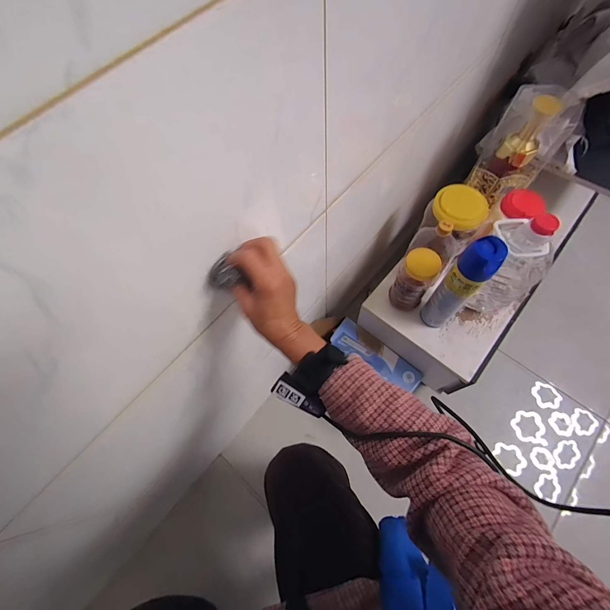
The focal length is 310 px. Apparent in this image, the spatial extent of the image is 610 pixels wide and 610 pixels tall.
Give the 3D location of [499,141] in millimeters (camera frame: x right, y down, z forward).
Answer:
(498, -420, 801)

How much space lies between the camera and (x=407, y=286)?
0.691 m

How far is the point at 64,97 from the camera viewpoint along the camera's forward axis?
0.574 feet

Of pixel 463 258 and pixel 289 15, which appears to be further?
pixel 463 258

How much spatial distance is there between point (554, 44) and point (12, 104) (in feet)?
4.952

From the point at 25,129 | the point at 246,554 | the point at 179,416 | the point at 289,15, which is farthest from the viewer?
the point at 246,554

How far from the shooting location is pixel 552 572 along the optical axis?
0.697 feet

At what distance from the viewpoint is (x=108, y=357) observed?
0.327m

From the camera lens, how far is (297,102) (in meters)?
0.317

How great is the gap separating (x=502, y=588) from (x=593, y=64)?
39.95 inches

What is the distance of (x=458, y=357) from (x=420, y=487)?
0.500m

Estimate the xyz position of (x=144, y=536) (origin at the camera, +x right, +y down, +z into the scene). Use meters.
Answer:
(-0.424, 0.611, 0.823)

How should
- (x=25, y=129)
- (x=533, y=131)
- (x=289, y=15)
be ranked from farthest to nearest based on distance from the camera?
(x=533, y=131)
(x=289, y=15)
(x=25, y=129)

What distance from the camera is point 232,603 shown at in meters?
0.766

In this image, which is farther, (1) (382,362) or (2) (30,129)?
(1) (382,362)

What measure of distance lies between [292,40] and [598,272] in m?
1.258

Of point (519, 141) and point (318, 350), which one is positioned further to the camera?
point (519, 141)

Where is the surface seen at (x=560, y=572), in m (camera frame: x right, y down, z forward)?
(0.174, 0.182, 0.212)

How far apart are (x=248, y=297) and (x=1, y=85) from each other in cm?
24.0

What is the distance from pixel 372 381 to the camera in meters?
0.344

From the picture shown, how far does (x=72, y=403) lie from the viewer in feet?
1.053

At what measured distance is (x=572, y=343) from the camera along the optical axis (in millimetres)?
1032

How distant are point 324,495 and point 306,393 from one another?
0.226 m
